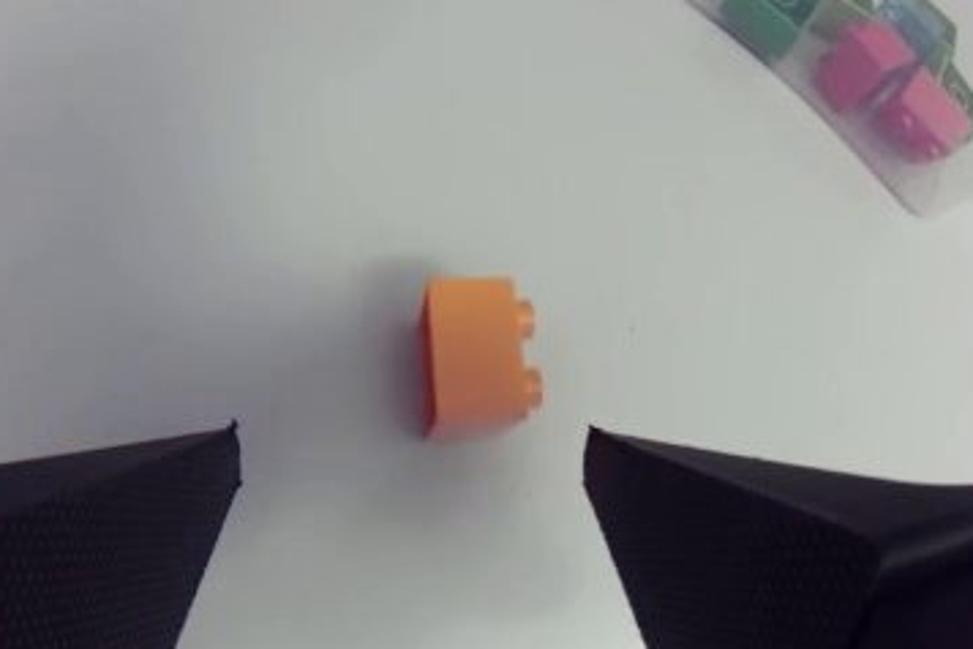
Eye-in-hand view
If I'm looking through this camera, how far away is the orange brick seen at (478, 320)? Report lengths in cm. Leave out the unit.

13.1

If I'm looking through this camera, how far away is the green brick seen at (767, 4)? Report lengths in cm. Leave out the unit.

18.3

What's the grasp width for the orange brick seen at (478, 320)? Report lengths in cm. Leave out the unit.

2.1

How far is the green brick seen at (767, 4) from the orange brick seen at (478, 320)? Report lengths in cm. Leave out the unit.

16.6

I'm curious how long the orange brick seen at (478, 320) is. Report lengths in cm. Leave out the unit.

3.2

